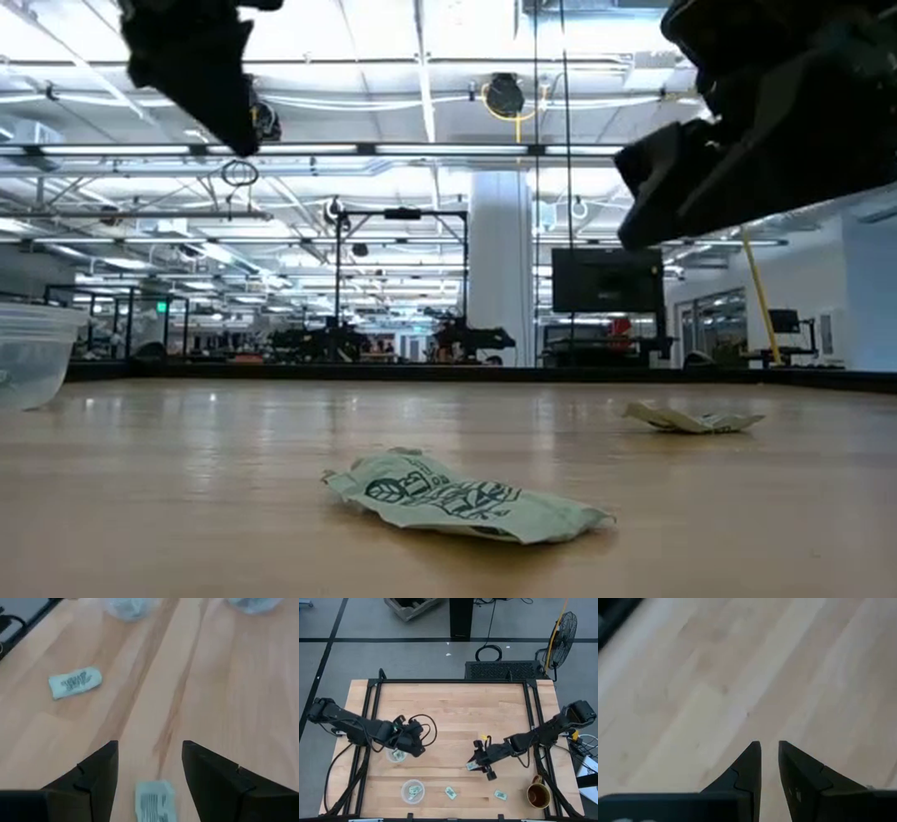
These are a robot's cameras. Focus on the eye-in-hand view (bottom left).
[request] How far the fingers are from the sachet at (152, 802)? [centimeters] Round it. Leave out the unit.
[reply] 8
